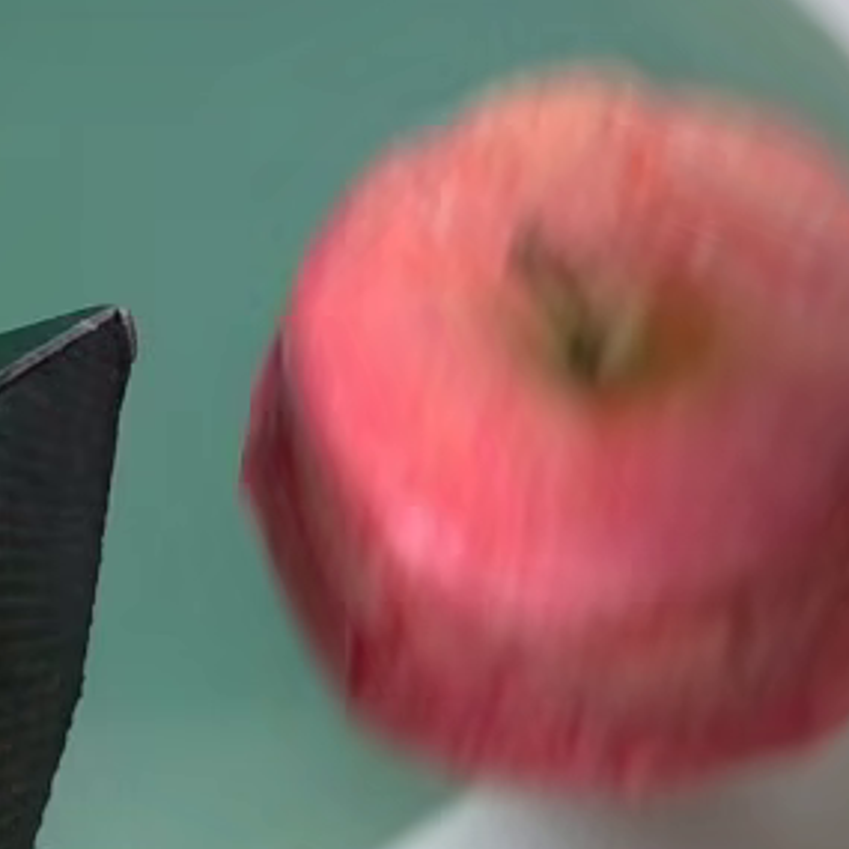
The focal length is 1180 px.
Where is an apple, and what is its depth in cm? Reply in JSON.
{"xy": [597, 460], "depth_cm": 10.0}
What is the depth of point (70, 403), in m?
0.086
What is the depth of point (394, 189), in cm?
11.9
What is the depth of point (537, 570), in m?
0.096
